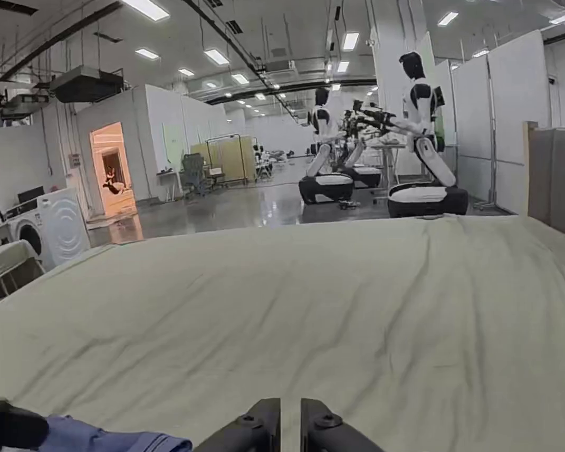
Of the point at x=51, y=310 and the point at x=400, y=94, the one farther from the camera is the point at x=400, y=94.
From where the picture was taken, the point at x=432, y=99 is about 2.13 metres away.
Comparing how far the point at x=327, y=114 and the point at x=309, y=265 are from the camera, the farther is the point at x=327, y=114.
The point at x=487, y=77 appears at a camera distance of 2.57 metres.
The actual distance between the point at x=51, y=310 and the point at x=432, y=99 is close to 2.68 metres.
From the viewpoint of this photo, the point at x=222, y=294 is 0.59 metres away.
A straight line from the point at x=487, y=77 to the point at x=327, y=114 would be 1.99 metres long.
